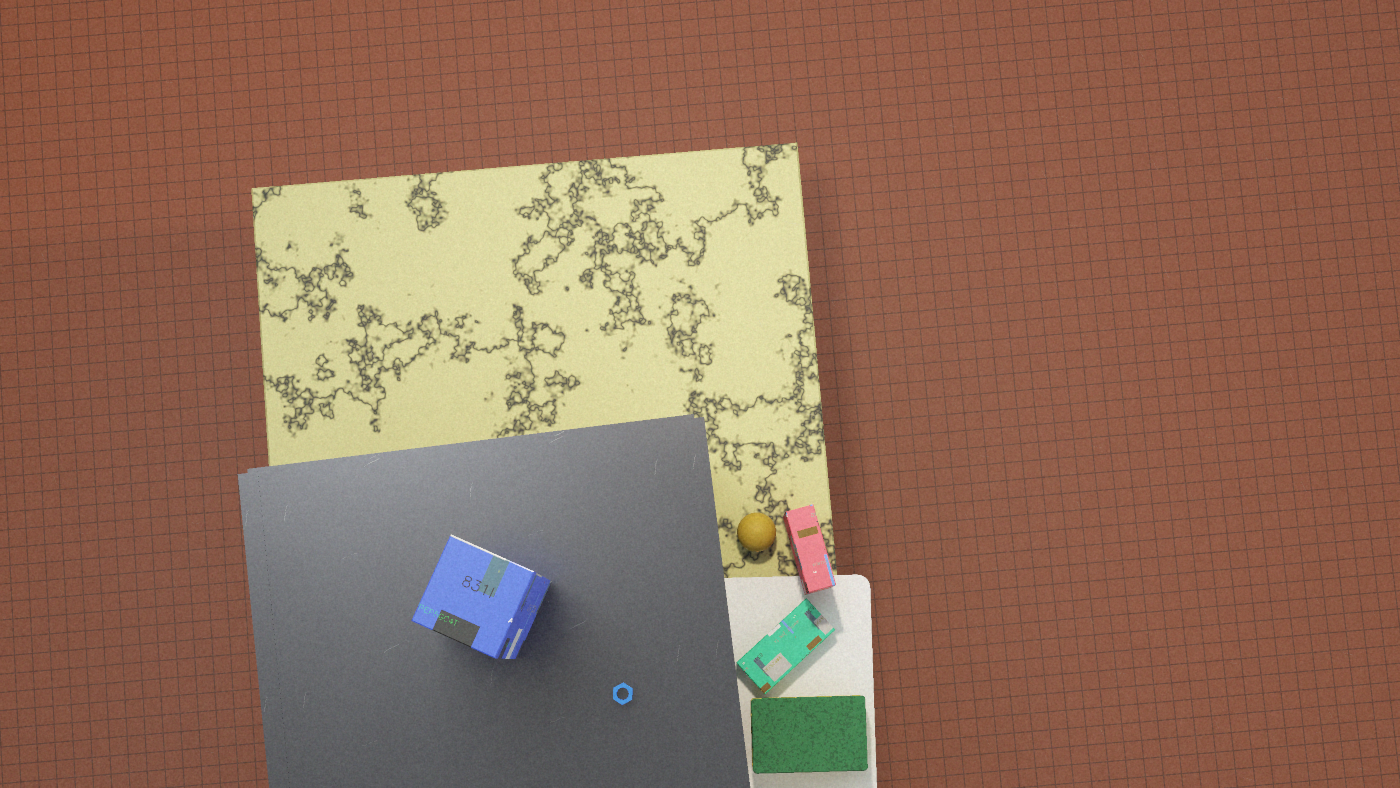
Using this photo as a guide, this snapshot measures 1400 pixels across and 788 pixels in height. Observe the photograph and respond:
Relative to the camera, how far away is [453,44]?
3255 mm

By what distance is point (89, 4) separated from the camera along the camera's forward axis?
10.704 ft

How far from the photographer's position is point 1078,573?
316.6 cm

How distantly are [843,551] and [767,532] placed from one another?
89.0 cm

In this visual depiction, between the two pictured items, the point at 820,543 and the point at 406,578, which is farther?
the point at 820,543

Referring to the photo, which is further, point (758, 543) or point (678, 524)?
point (758, 543)

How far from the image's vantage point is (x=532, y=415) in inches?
92.30

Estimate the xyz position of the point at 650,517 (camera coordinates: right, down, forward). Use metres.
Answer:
(-0.042, 0.104, 1.926)

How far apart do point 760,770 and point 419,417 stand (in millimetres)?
500

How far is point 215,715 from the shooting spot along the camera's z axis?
3143 millimetres

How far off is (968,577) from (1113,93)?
72.1 centimetres

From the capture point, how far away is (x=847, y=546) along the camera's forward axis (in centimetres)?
317.0

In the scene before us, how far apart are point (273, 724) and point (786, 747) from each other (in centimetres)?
57.8

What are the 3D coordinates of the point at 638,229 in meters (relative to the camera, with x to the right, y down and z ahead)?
(-0.064, -0.171, 2.367)

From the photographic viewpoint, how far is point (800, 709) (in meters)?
2.273

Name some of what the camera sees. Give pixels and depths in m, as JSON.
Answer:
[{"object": "box", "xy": [785, 646], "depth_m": 2.295}]

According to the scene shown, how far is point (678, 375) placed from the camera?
7.708 feet
